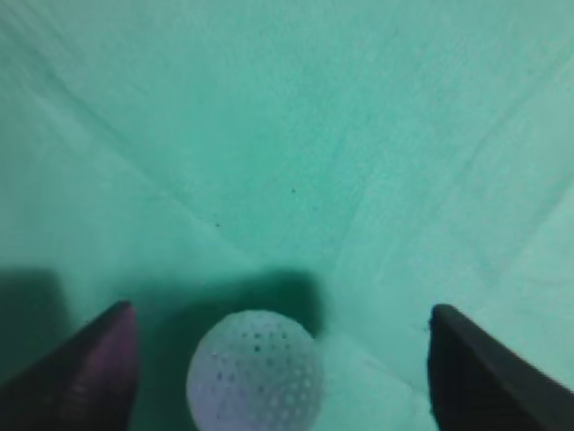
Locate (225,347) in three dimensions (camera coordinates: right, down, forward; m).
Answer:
(-0.018, 0.039, 0.149)

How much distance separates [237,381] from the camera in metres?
0.144

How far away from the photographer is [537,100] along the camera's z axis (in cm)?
17.1

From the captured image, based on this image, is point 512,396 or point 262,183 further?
point 262,183

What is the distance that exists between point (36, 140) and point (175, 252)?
6.3 centimetres

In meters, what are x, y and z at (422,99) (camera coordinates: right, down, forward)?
(0.048, -0.040, 0.171)

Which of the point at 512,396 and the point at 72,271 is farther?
the point at 72,271

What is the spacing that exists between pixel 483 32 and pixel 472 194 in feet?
0.184

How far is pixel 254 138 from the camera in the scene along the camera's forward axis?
0.173 meters

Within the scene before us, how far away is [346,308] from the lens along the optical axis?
177 mm

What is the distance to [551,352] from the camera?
6.98 inches

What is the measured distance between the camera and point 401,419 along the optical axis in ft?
0.590

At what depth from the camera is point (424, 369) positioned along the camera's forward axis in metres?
0.172

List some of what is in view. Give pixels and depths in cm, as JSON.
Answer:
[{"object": "ball", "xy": [252, 379], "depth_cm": 14.4}]

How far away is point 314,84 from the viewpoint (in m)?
0.172

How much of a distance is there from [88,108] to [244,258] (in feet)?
0.252
